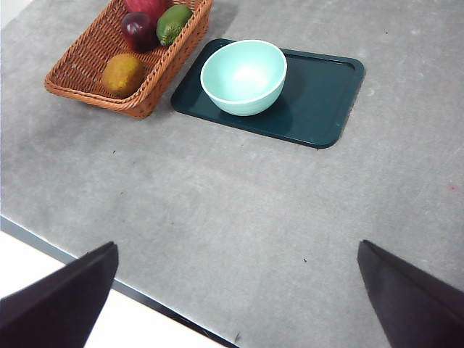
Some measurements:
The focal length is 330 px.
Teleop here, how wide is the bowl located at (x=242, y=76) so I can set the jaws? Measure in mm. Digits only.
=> 119
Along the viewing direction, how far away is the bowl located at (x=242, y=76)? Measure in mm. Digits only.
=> 496
